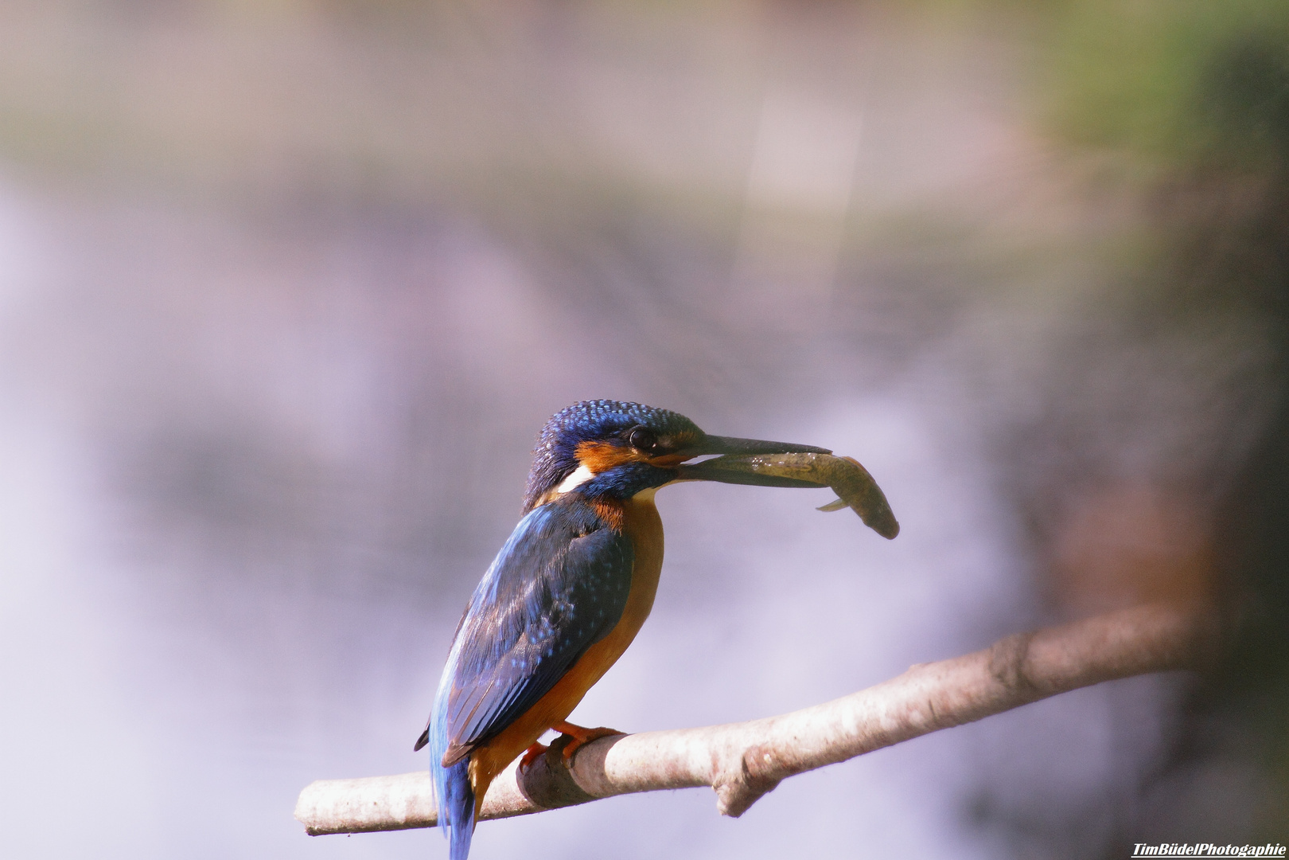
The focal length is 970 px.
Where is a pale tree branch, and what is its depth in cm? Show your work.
Position in the image: (798, 732)
Opposite edges: (308, 829), (1210, 636)
Size in the image = √((1210 − 308)² + (829 − 636)²) = 922 px
Actual size ≈ 22.5 cm
Depth = focal length × actual size / size in the image = 970 × 22.5 / 922 = 23.7 cm
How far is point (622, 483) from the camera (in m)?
0.338
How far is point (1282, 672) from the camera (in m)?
0.212
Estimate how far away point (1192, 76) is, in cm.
30.3
